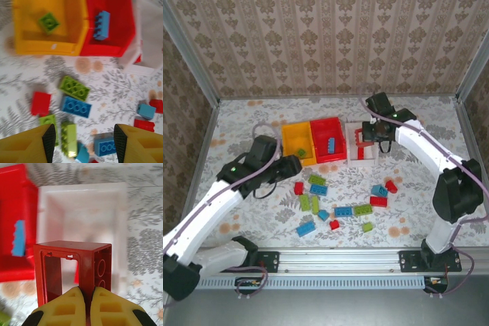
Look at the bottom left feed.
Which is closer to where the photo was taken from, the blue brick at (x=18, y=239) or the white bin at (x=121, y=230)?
the white bin
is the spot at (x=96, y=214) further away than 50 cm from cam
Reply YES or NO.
NO
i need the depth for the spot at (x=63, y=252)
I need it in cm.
9.5 cm
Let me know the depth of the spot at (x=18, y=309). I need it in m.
0.267 m
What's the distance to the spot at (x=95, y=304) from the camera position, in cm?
6.7 cm
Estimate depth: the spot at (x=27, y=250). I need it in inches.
7.3 in
